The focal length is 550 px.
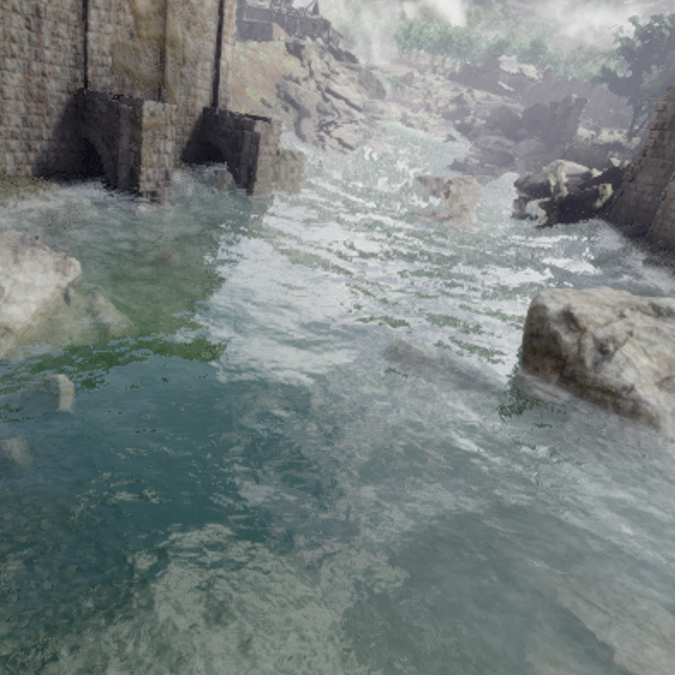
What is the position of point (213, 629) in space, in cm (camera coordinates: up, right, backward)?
(-398, -168, -685)

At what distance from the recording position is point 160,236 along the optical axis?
18459 mm

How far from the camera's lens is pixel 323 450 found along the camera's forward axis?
11.4 m

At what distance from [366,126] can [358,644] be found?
6229 centimetres

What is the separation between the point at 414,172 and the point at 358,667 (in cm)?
4051

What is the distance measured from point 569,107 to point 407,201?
28754 millimetres

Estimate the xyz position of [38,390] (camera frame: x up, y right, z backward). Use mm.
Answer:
(-999, -5658, -9722)

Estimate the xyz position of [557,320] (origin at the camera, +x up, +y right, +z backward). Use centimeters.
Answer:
(25, 452, -1244)

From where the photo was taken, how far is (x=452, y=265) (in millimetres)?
27000

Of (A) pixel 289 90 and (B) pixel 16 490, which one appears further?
(A) pixel 289 90

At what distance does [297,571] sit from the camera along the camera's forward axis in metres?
8.21

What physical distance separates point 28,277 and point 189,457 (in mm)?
6341

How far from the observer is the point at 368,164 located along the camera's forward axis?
45.0 metres

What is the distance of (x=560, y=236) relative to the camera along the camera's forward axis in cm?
3187

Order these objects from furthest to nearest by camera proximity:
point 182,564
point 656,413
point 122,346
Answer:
point 122,346 → point 656,413 → point 182,564

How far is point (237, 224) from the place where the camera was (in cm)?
2467

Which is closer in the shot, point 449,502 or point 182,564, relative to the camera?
point 182,564

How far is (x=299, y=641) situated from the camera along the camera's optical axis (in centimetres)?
704

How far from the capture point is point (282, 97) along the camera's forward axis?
60974mm

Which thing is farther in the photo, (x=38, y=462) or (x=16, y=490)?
(x=38, y=462)

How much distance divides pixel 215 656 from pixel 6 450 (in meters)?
4.88

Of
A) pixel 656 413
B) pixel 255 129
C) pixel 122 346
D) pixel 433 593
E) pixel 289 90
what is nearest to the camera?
pixel 433 593

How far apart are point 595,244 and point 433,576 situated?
25.1 meters
